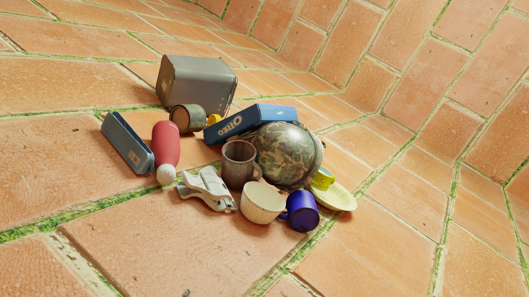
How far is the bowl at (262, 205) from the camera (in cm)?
95.2
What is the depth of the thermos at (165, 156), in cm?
95.9
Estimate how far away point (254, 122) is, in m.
1.16
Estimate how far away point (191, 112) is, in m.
1.28
